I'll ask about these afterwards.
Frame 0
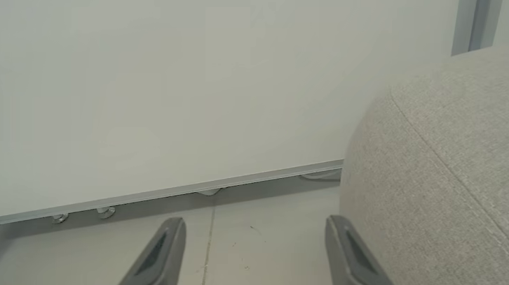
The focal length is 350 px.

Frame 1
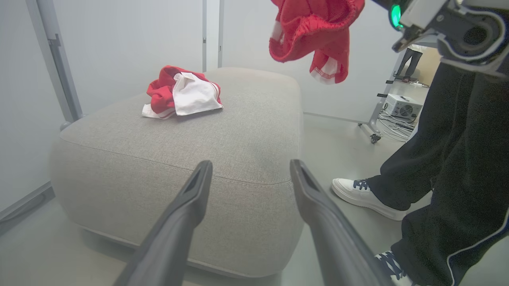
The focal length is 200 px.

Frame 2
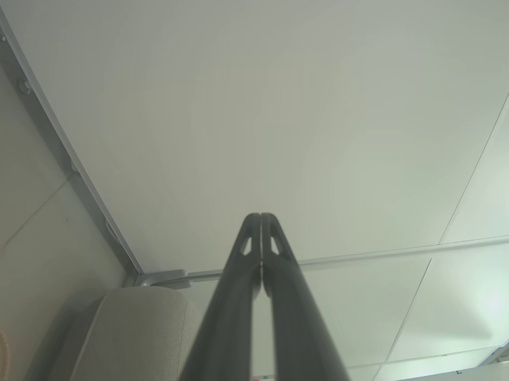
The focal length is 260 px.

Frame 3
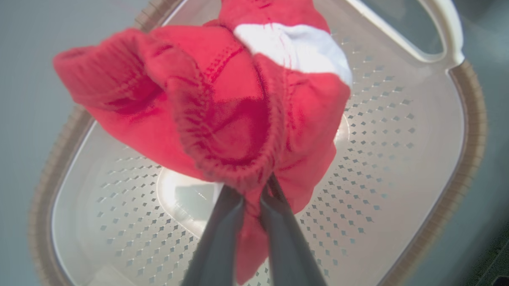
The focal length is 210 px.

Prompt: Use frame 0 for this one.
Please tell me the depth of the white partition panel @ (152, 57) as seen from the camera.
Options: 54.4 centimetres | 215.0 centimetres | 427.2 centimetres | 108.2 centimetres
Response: 54.4 centimetres

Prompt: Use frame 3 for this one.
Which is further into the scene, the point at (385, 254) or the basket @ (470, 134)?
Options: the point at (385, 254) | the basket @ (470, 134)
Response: the point at (385, 254)

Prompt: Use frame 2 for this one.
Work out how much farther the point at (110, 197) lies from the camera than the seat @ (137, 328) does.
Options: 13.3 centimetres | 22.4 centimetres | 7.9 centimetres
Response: 22.4 centimetres

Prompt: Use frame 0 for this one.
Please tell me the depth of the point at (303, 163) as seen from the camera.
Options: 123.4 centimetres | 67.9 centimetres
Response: 67.9 centimetres

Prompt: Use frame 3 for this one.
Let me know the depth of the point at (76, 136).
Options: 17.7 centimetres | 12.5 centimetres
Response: 12.5 centimetres

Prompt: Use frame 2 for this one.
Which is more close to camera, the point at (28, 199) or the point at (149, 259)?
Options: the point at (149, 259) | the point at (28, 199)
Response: the point at (28, 199)

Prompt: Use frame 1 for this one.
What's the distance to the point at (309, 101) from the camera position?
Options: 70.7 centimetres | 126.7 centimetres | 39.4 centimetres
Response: 126.7 centimetres

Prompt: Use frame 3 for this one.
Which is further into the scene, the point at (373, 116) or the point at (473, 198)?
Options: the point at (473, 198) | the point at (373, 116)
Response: the point at (473, 198)

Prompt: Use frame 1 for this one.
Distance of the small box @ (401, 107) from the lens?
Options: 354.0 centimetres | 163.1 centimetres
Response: 163.1 centimetres

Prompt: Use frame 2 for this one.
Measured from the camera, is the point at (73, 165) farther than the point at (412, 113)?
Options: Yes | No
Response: Yes

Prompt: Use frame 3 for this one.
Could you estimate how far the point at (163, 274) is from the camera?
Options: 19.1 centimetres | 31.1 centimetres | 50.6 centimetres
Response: 19.1 centimetres

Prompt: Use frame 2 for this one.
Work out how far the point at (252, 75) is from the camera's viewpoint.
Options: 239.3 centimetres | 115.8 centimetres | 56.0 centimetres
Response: 56.0 centimetres

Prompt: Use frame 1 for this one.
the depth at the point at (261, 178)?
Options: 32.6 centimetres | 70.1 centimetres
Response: 32.6 centimetres

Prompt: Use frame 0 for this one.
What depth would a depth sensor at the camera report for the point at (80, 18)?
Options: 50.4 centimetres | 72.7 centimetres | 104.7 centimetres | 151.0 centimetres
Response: 50.4 centimetres

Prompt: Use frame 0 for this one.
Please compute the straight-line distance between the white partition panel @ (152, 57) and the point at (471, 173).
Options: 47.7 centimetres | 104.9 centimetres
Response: 47.7 centimetres

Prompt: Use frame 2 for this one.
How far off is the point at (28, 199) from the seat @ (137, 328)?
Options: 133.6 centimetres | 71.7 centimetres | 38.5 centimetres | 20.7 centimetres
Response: 38.5 centimetres

